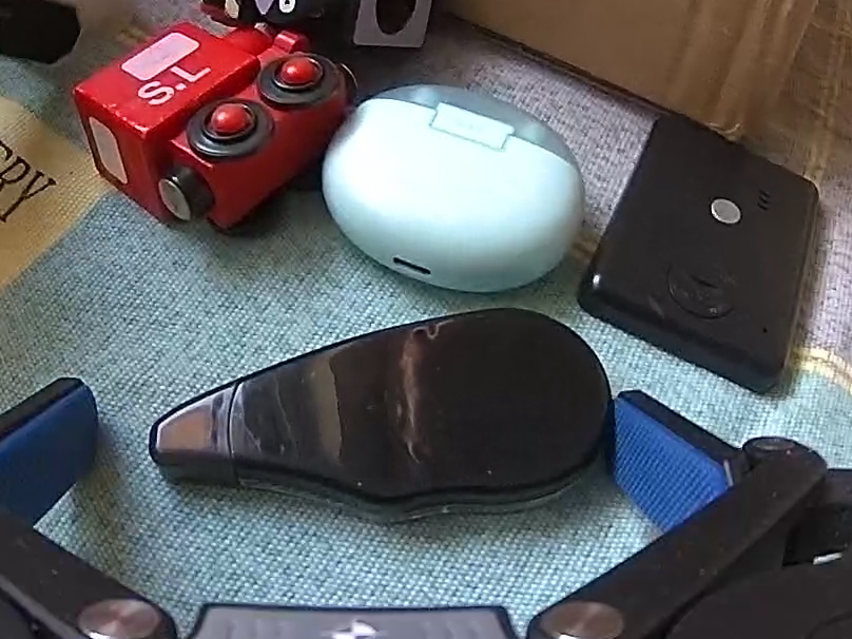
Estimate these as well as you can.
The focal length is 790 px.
Which side of the red toy train do I nudge, left or right, so it ends up closer to the middle of the image?
Left.

Suppose the right side of the image were blacked out. Would the red toy train be hidden?
No.

